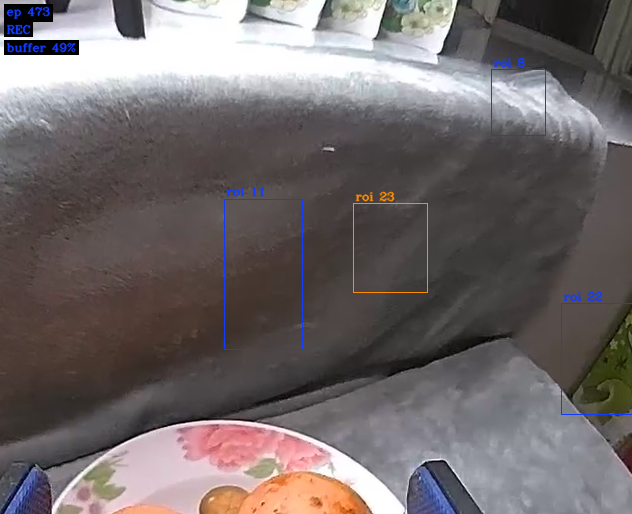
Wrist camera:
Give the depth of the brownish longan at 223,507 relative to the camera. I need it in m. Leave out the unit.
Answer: 0.221
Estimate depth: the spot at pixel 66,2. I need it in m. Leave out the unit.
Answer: 0.303
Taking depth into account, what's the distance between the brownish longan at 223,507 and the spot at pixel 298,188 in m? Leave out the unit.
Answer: 0.144
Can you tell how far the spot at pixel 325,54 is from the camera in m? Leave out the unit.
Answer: 0.269
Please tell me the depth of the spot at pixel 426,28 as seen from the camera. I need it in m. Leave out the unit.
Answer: 0.462
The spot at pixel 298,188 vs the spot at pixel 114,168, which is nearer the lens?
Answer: spot at pixel 114,168
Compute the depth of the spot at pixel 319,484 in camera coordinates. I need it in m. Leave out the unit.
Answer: 0.213
